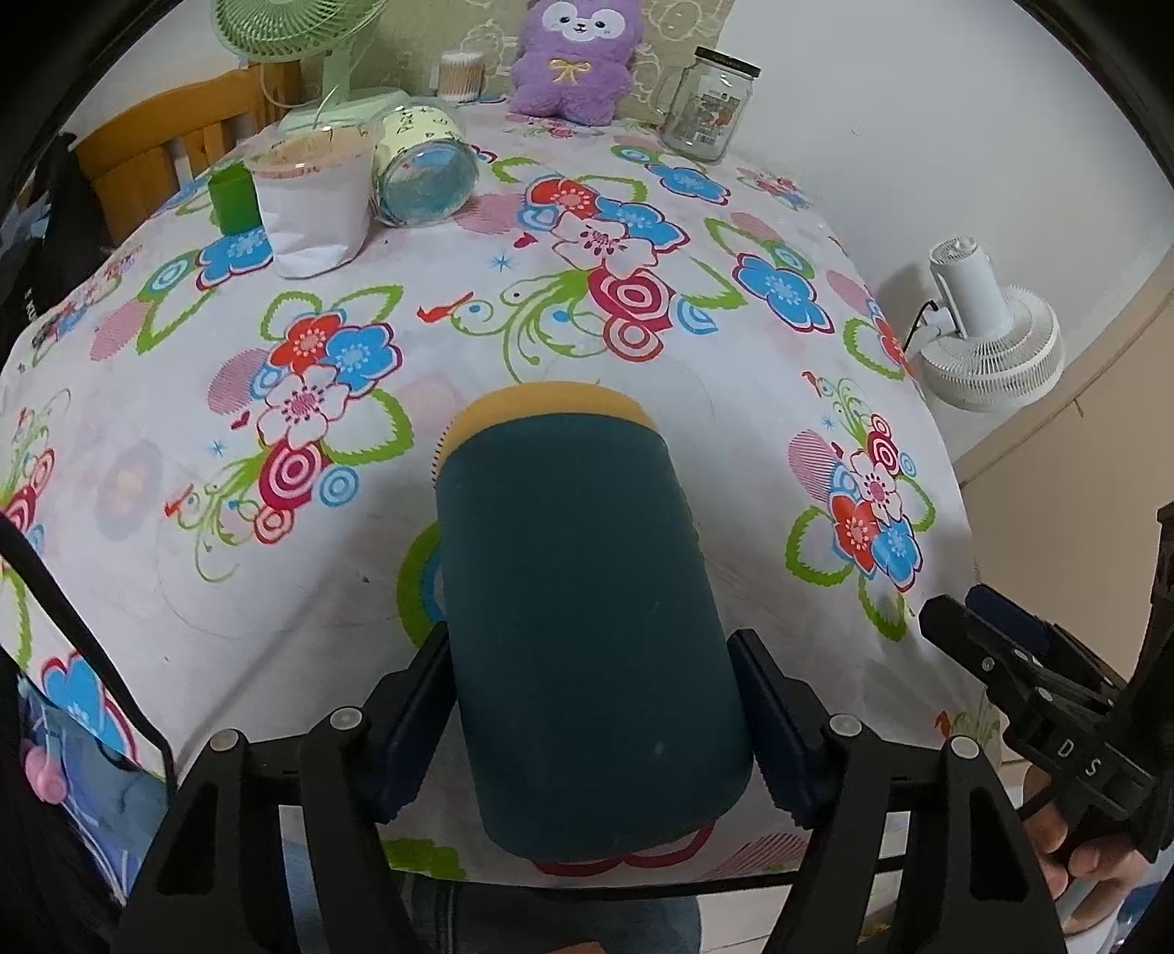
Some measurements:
Prompt: is the dark teal cup @ (587, 630) more than 0.1 m across
[a] No [b] Yes
Response: [a] No

Prompt: The dark teal cup @ (587, 630) doesn't move. Which way, right or left, does the white paper cup @ (312, 213) need to travel in the image to reach it?
[a] left [b] right
Response: [b] right

Prompt: In camera depth, does carrying the dark teal cup @ (587, 630) to the white paper cup @ (312, 213) take it farther from the lens or closer to the lens?
[a] farther [b] closer
Response: [a] farther

Prompt: in the photo, does the white paper cup @ (312, 213) have to go down or up to get to the dark teal cup @ (587, 630)?
[a] down [b] up
Response: [a] down

